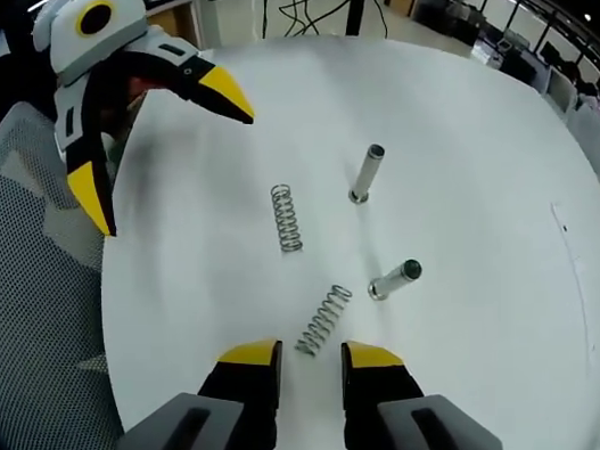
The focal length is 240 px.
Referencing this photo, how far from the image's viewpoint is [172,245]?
17.8 centimetres

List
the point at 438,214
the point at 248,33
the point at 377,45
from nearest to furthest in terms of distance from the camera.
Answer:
the point at 438,214
the point at 377,45
the point at 248,33

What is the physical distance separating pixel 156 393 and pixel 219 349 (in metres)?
0.070

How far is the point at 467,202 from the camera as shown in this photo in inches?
7.93

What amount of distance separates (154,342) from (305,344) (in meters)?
0.116

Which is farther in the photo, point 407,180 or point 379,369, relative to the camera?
point 407,180

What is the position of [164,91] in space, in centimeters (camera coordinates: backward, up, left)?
(-28.4, 20.6, 20.6)

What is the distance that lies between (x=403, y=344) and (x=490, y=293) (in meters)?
0.101

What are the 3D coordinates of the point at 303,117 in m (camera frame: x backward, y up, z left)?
(-0.243, 0.116, -0.003)

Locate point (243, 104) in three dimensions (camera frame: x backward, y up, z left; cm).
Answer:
(-15.0, 8.5, 4.0)

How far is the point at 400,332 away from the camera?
15.0 centimetres

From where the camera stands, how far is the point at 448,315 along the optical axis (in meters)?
0.154

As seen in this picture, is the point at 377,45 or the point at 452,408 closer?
the point at 452,408

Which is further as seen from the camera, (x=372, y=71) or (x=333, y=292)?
(x=372, y=71)

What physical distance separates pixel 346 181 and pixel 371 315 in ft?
0.372

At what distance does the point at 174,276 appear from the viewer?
0.167 meters

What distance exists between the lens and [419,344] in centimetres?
14.5

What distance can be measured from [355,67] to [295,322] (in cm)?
35.5

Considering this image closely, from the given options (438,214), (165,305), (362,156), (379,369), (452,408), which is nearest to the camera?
(452,408)

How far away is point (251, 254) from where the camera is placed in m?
0.176

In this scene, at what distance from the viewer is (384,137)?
23.4 centimetres

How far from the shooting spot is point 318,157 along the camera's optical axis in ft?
0.715

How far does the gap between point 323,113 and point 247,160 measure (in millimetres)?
104
